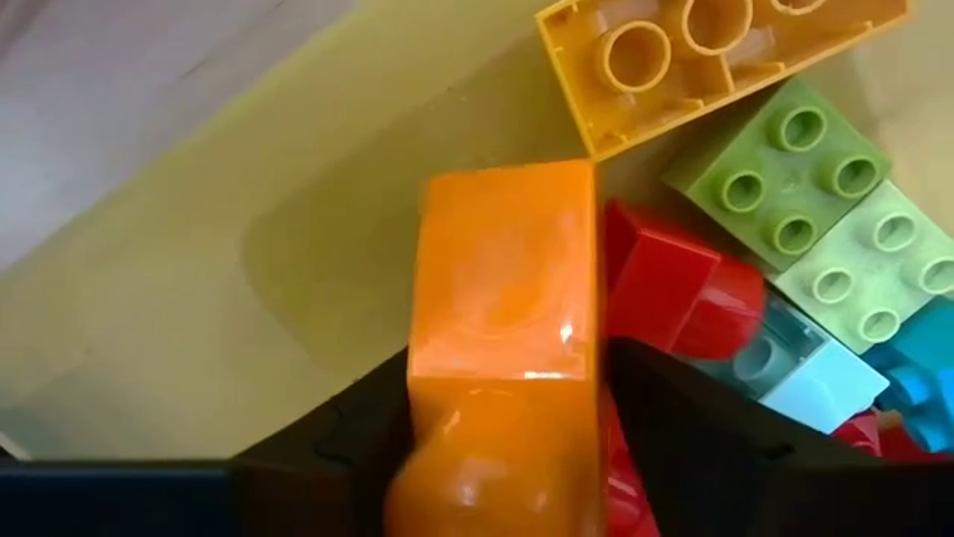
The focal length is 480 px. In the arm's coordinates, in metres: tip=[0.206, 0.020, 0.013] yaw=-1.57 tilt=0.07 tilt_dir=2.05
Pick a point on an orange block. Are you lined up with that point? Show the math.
Orange block: pixel (504, 343)
Spot straight below the gripper: (525, 357)
Error right in the image ~ -0.005 m
Error up in the image ~ 0.021 m
Image right, in the arm's axes = (cos(yaw), sin(yaw)) = (cos(-1.57), sin(-1.57)) = (0.001, -1.000)
Image up, in the arm's axes = (-sin(yaw), cos(yaw)) = (1.000, 0.001)
Move = error right * image right + error up * image up = -0.005 * (0.001, -1.000) + 0.021 * (1.000, 0.001) = (0.021, 0.005) m
Target = tip + move = (0.206, 0.020) + (0.021, 0.005) = (0.227, 0.025) m
Length of the move = sqrt(0.021**2 + 0.005**2) = 0.022 m
Lined up (within 0.02 m)? 0.022 >= 0.02, so no
